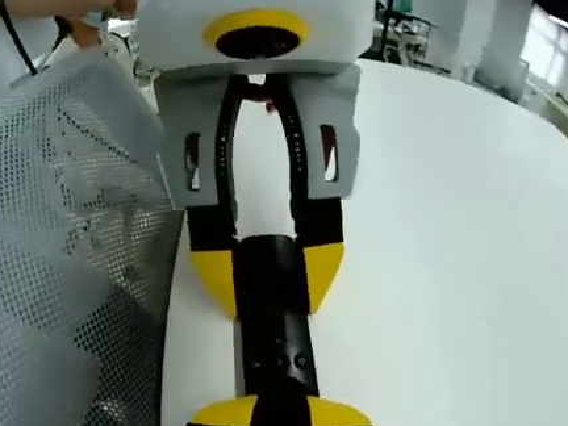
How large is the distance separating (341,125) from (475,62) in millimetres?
2455

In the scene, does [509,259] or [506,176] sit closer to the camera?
[509,259]

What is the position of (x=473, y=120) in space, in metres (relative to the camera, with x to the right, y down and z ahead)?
(0.357, -0.194, 0.419)

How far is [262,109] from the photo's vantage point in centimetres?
36.8

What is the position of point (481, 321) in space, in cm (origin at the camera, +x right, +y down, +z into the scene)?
(15.4, 7.5, 16.1)

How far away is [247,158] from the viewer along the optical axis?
0.285 m

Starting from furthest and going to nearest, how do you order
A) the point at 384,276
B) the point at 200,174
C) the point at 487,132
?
the point at 487,132
the point at 384,276
the point at 200,174

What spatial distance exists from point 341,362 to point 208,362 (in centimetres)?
8.2

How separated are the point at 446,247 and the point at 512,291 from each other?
79mm

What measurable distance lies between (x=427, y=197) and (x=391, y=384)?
0.604 feet

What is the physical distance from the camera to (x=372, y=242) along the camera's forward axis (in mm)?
211

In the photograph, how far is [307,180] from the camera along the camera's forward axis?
137 millimetres

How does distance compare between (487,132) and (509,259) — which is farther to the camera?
(487,132)

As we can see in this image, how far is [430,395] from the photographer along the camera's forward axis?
5.06 inches

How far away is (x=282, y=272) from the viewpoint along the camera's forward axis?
174 millimetres

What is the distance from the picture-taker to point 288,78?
0.117m

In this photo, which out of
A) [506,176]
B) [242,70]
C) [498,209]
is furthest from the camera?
[506,176]

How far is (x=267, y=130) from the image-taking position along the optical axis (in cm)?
32.5

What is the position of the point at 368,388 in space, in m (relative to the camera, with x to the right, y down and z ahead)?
(0.052, 0.102, 0.135)

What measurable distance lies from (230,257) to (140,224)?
103 millimetres

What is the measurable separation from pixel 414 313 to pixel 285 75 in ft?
0.550

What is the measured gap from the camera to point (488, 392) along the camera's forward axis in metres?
0.123

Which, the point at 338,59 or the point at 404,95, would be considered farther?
the point at 404,95
